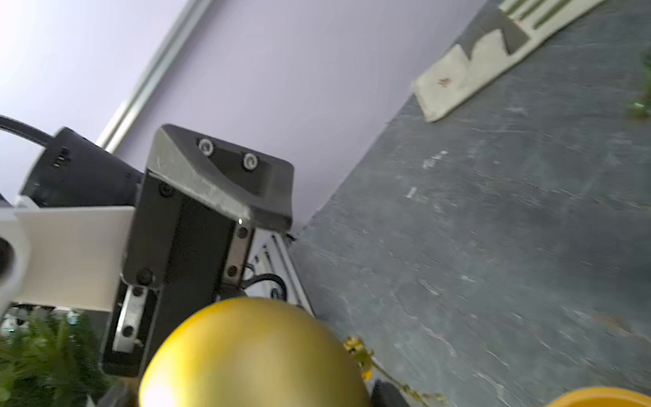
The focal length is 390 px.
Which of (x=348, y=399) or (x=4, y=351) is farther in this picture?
(x=4, y=351)

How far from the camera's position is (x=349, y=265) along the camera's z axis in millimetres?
619

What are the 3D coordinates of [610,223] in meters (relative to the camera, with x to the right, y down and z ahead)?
(0.247, 0.016, 0.410)

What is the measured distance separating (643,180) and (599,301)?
0.111 metres

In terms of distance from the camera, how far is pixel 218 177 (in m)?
0.133

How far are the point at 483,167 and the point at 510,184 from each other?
0.160ft

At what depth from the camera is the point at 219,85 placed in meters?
0.654

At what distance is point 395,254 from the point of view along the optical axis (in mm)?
568

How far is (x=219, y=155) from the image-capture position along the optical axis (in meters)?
0.153

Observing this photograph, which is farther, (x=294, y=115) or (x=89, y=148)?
(x=294, y=115)

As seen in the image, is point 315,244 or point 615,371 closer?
point 615,371

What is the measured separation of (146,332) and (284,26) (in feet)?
1.957

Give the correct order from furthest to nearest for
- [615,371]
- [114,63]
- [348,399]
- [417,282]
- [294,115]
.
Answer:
[294,115], [114,63], [417,282], [615,371], [348,399]

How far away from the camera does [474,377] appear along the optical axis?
41.9 cm

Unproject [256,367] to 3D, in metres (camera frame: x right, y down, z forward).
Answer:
(-0.016, 0.034, 0.088)

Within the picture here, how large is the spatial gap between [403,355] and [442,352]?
48mm

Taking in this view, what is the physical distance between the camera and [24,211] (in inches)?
5.50

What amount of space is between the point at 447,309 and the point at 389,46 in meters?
0.449

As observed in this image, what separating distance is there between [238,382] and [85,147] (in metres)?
0.188

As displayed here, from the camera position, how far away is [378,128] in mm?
778

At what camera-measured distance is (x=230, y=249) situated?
0.168 m

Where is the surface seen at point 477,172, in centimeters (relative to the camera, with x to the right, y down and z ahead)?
(18.4, -3.9, 54.2)

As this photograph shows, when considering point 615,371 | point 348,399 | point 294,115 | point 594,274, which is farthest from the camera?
point 294,115
